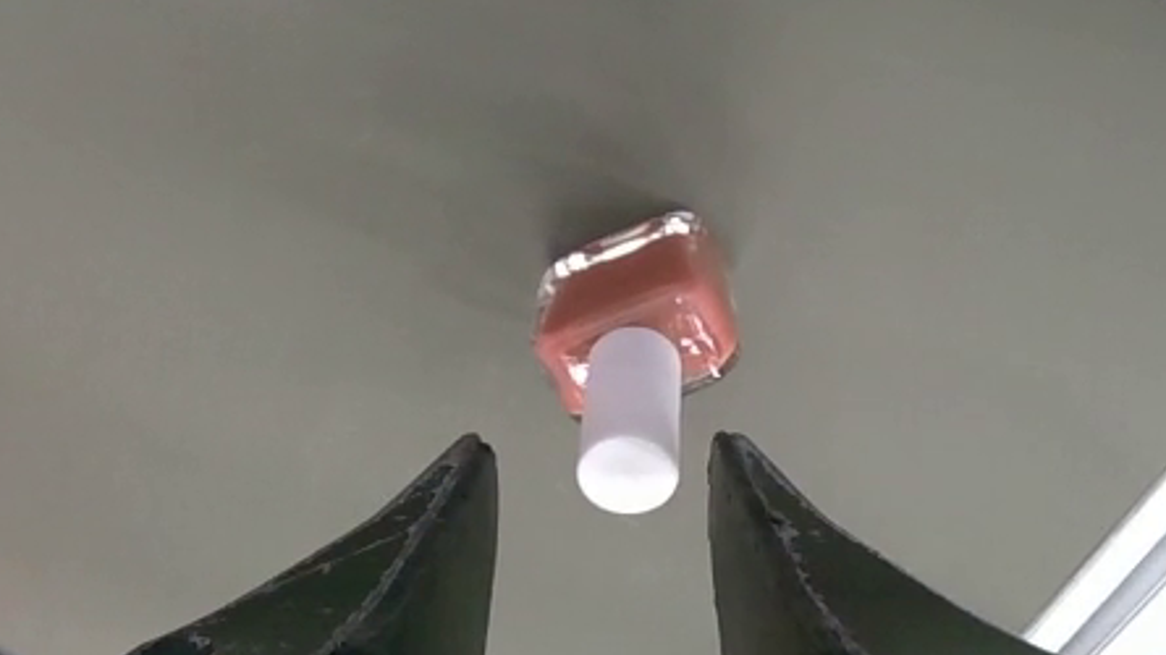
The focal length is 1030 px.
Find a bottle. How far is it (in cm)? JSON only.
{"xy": [638, 331], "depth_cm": 17.5}
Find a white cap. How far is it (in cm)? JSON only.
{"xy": [632, 396], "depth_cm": 15.8}
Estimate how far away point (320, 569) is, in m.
0.094
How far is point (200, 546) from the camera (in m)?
0.252
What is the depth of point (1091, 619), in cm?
25.3
